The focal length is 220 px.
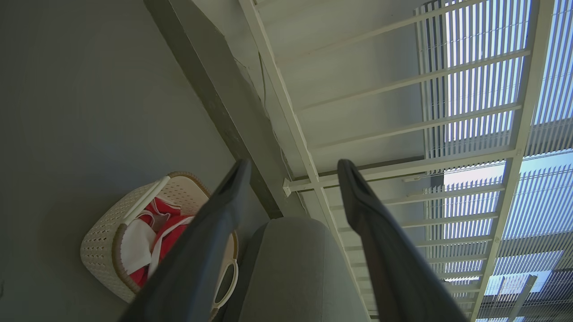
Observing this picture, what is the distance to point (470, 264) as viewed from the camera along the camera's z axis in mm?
1127

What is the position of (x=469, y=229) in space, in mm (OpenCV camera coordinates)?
(922, 383, 1049)

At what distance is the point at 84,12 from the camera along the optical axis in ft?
1.43

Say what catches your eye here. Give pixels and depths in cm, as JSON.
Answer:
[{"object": "laundry basket", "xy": [101, 250], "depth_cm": 31.3}]

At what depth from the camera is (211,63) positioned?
28.59 inches

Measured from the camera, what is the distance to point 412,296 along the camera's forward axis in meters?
0.05

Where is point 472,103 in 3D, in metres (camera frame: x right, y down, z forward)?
(0.682, -0.182, 0.769)

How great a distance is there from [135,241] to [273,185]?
0.64 m

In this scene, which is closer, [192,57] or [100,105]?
[100,105]

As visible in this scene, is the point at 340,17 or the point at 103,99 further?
the point at 340,17

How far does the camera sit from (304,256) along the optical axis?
2.103 feet

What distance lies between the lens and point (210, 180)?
2.324 feet

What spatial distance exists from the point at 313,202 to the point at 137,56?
3.796 feet

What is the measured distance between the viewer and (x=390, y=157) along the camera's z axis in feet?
3.60

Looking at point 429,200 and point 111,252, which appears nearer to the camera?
point 111,252

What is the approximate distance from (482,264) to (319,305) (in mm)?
1137

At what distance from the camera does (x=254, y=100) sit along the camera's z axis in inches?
38.99

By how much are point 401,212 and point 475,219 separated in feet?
1.05
